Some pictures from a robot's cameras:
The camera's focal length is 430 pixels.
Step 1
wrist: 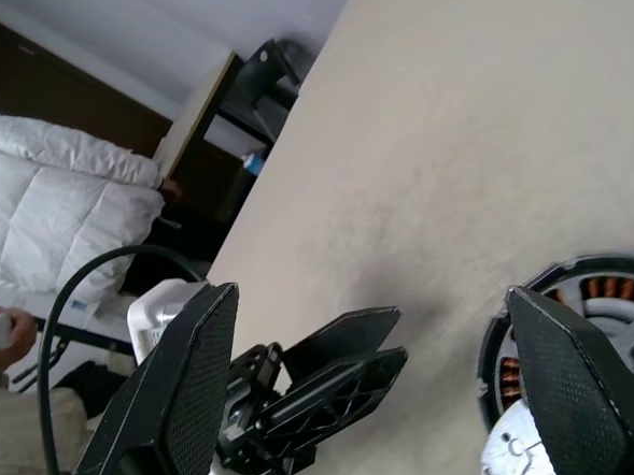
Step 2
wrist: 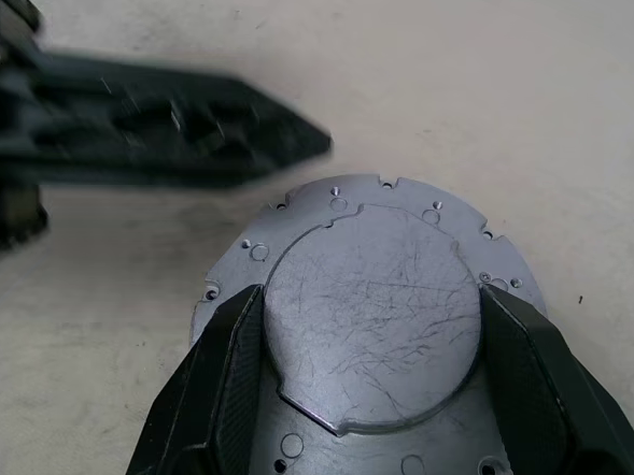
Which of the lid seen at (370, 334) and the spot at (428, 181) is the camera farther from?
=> the spot at (428, 181)
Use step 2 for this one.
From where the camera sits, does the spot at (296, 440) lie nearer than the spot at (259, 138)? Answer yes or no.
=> yes
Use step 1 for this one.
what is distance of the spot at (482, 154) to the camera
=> 25.7cm
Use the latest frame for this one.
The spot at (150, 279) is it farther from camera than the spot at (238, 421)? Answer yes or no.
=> yes
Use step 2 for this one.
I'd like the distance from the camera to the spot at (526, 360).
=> 7.5cm
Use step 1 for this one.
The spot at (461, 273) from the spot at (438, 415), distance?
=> 7.4cm
